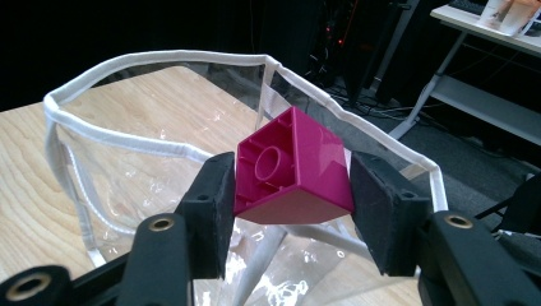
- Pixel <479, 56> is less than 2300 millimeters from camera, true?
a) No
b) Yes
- b
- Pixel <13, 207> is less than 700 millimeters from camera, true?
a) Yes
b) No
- a
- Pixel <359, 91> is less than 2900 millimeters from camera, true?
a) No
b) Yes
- b
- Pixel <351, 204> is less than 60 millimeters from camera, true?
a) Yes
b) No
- b
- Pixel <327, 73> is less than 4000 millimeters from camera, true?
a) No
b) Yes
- b
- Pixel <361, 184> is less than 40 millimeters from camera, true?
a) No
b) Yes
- a
